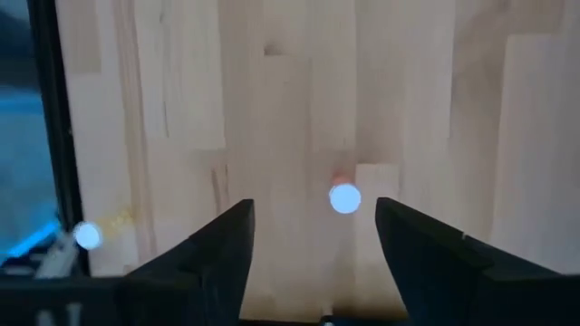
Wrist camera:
**Question:** Distance of the spot at pixel (129, 39) from the lens (cm)?
**Answer:** approximately 32.0 centimeters

**Question:** Is the spot at pixel (170, 277) nearer to the camera than the spot at pixel (298, 173), or the other way round?
**Answer:** the spot at pixel (170, 277)

**Question:** How much distance lies between the spot at pixel (170, 277) and the spot at pixel (425, 137), point to point (cm)?
**Answer:** approximately 29.7 centimeters

**Question:** Camera distance of the spot at pixel (168, 164) (cm)?
**Answer:** approximately 33.6 centimeters

**Question:** Which is at a greater distance from the camera, the spot at pixel (339, 278) or the spot at pixel (438, 300)?
**Answer:** the spot at pixel (339, 278)

**Question:** camera to the spot at pixel (425, 137) distance pls
Use cm.
**Answer:** approximately 29.9 centimeters

**Question:** how far apart the spot at pixel (168, 164) and the spot at pixel (298, 173)
Use cm.
**Answer:** approximately 15.0 centimeters

